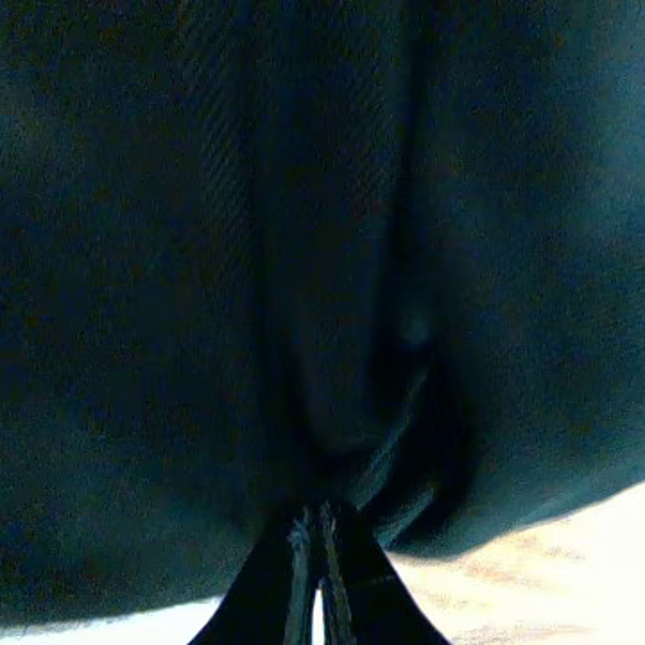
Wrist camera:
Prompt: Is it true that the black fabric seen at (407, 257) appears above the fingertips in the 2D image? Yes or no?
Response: Yes

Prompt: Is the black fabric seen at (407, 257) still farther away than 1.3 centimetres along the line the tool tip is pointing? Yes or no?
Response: Yes

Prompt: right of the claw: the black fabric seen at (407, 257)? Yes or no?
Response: Yes

